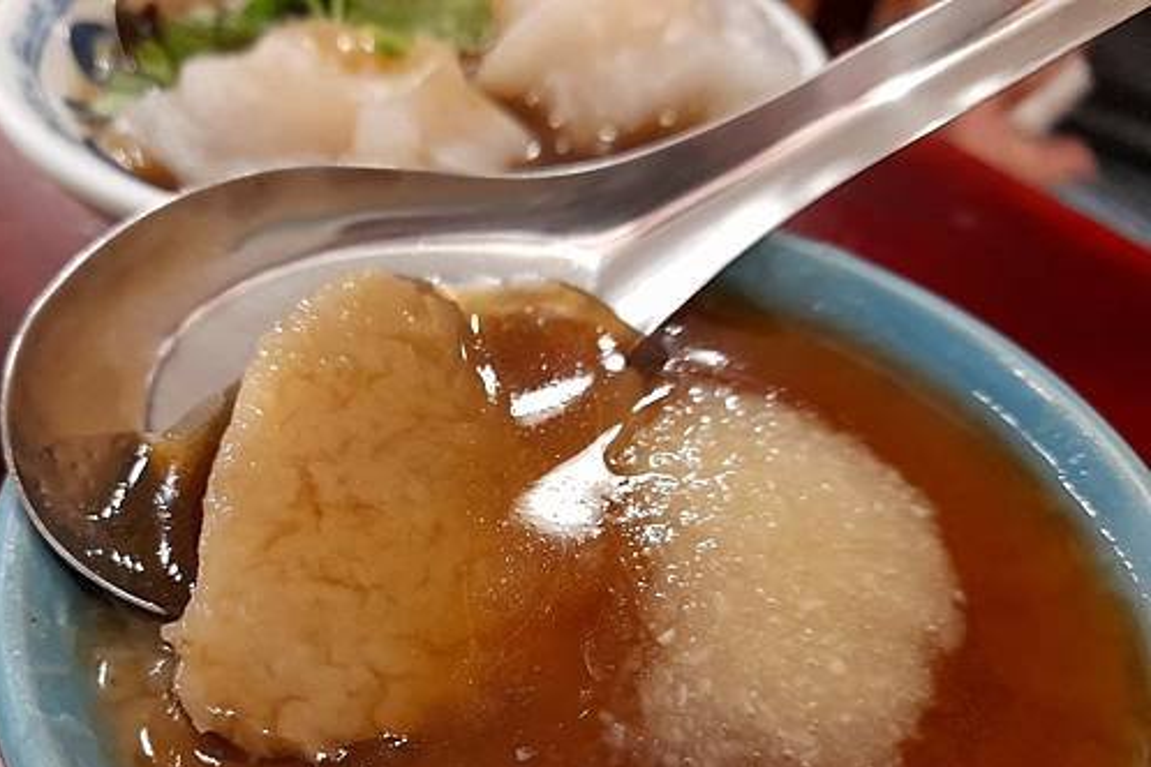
[request] Say which is nearer to the lens: the dumpling @ (347, 530) or the steamed dumpling wrapper @ (324, 109).
[reply] The dumpling
[request] Edge to edge, how wide is the dumpling @ (347, 530)?
[reply] 2.7 cm
[request] Can u tell how long the dumpling @ (347, 530) is
[reply] 4.3 cm
[request] What's the overall length of the steamed dumpling wrapper @ (324, 109)?
[reply] 5.1 cm
